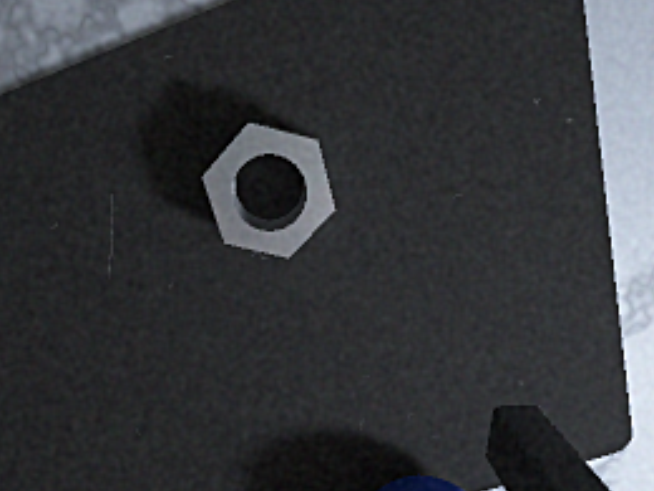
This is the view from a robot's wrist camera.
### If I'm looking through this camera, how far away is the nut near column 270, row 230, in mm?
197 millimetres

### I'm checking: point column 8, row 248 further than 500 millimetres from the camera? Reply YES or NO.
NO

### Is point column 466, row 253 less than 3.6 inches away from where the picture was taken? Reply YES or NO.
NO

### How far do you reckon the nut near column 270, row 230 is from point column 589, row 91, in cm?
11.9 centimetres

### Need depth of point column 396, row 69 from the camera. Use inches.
8.3 inches

